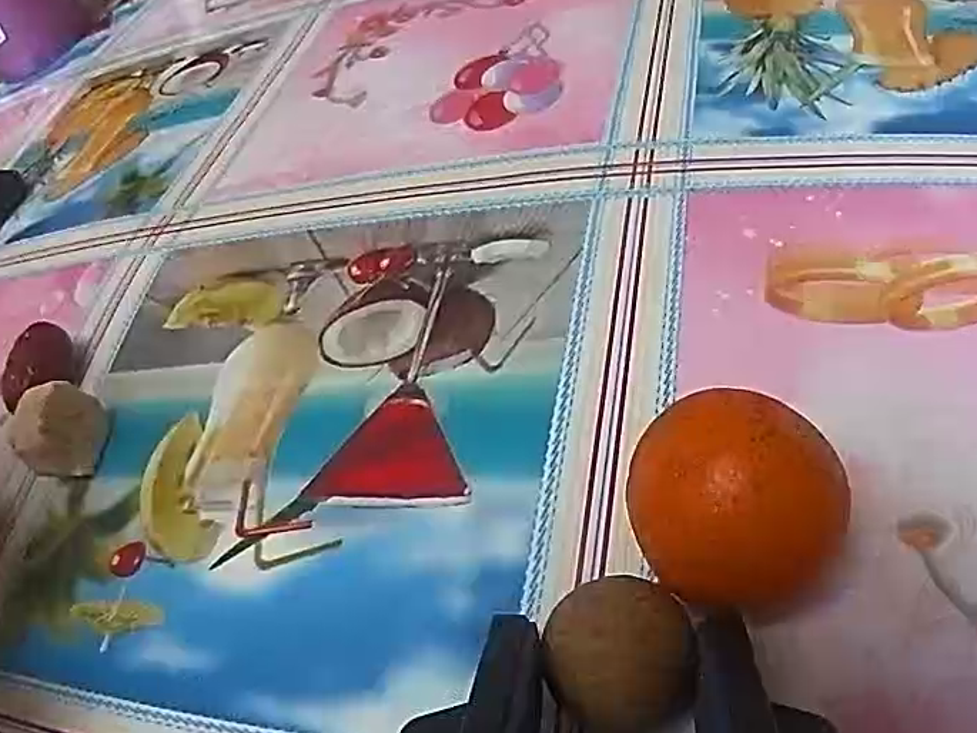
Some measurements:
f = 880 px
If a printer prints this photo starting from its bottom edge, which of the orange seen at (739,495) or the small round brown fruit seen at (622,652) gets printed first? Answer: The small round brown fruit
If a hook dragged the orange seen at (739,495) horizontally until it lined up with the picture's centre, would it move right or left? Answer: Left
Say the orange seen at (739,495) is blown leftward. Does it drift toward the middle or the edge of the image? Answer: The middle
